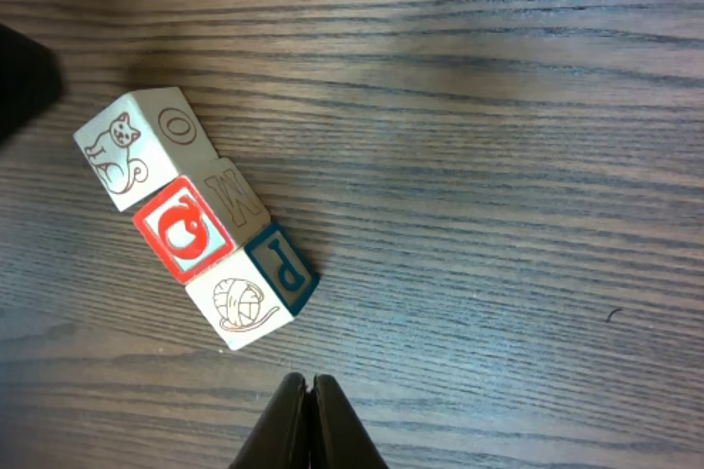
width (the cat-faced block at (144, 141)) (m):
0.039
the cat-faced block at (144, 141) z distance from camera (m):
0.146
